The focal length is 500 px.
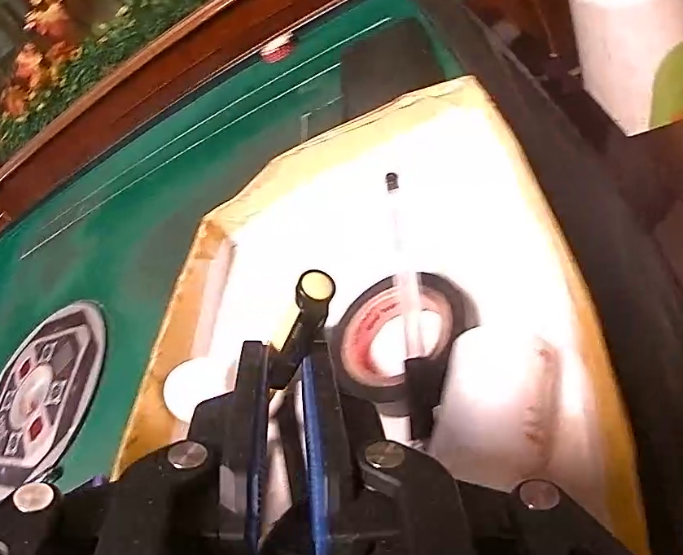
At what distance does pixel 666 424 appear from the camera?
0.14 m

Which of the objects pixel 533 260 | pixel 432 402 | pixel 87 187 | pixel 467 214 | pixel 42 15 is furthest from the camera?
pixel 42 15

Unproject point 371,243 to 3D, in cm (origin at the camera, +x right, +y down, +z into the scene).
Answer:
(1.5, -1.6, 24.5)

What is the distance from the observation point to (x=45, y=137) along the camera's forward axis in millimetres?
1243

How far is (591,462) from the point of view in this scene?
13.1cm

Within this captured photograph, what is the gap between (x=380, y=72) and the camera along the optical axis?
37.0 cm

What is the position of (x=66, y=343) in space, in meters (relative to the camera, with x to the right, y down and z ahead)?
(-0.228, 0.060, 0.372)

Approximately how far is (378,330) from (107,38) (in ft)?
4.41

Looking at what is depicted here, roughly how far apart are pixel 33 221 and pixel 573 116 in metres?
0.73

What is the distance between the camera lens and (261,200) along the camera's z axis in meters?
0.29

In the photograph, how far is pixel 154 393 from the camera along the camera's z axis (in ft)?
0.75

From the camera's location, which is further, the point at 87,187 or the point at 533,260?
the point at 87,187

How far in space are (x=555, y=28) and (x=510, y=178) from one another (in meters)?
1.24

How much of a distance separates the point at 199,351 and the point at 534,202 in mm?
186

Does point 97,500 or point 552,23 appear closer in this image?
point 97,500

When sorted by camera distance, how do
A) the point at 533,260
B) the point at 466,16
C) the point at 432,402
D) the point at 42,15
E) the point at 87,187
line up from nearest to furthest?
1. the point at 432,402
2. the point at 533,260
3. the point at 466,16
4. the point at 87,187
5. the point at 42,15

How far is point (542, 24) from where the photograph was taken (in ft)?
3.78

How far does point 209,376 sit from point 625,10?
3.103ft

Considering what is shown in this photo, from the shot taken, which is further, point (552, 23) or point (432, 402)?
point (552, 23)

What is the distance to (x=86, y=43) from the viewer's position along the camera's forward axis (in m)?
1.16

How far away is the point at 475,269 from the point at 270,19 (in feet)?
3.66

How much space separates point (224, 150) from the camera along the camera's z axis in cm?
44.1

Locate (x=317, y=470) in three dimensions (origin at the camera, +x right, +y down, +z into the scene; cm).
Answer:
(-0.4, 3.5, 8.5)
